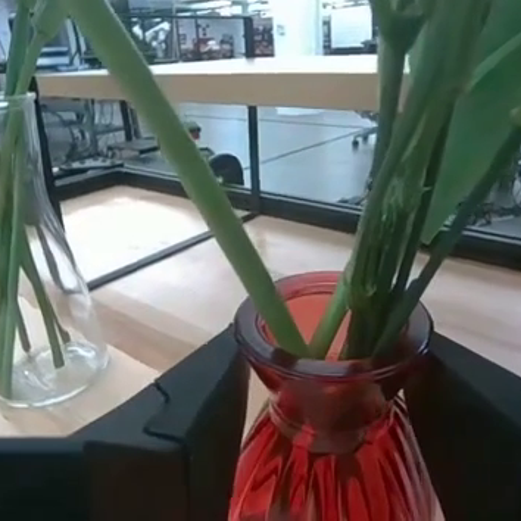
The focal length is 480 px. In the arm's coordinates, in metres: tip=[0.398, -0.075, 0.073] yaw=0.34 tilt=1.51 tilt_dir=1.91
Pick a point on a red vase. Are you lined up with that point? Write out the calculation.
Red vase: at (333, 411)
Spot straight below the gripper: (325, 339)
Gap right in the image ~ -0.001 m
Gap up in the image ~ -0.026 m
Image right, in the arm's axes = (cos(yaw), sin(yaw)) = (cos(0.34), sin(0.34)) = (0.943, 0.333)
Image up, in the arm's axes = (-sin(yaw), cos(yaw)) = (-0.333, 0.943)
Move = gap right * image right + gap up * image up = -0.001 * (0.943, 0.333) + (-0.026) * (-0.333, 0.943) = (0.008, -0.025) m
Goal = tip + move = (0.398, -0.075) + (0.008, -0.025) = (0.406, -0.100) m
Length of the move = sqrt(0.008**2 + (-0.025)**2) = 0.026 m
Lined up (within 0.02 m)? 0.026 >= 0.02, so no
